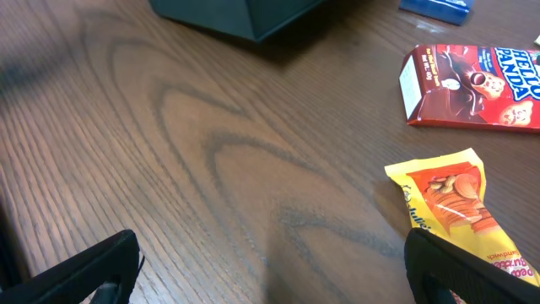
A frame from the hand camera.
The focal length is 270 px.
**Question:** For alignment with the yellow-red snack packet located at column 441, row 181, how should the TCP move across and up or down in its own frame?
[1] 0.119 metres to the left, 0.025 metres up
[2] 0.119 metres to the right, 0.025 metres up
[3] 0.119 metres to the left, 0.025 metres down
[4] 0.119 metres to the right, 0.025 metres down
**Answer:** 4

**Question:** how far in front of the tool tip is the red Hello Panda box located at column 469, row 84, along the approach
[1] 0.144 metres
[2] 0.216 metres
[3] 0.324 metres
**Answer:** 1

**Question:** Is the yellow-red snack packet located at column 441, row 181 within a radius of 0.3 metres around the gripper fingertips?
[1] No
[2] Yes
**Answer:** 2

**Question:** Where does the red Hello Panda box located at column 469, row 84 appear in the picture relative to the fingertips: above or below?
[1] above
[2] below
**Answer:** 1

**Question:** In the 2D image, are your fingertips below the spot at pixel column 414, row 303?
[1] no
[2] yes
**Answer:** 1

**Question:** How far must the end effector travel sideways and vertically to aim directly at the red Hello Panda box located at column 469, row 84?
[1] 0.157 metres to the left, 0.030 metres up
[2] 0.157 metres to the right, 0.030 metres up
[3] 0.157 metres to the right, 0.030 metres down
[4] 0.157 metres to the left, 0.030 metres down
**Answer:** 2

